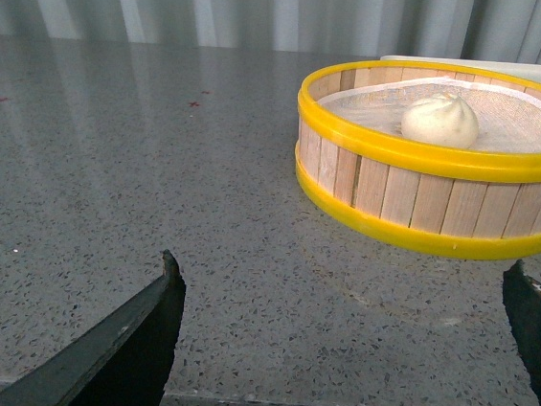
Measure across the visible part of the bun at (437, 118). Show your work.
Physical span ≈ 5.6 cm
Edges: (404, 112), (477, 126)
Span in the image = √((477 - 404)² + (126 - 112)²) = 74 px
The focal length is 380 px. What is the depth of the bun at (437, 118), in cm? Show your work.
Depth = focal length × physical span / span in the image = 380 × 5.6 / 74 = 28.8 cm
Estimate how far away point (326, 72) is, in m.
0.33
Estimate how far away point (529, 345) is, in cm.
8.9
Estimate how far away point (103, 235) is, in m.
0.23
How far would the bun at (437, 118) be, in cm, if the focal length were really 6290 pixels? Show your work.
Depth = focal length × physical span / span in the image = 6290 × 5.6 / 74 = 476.0 cm
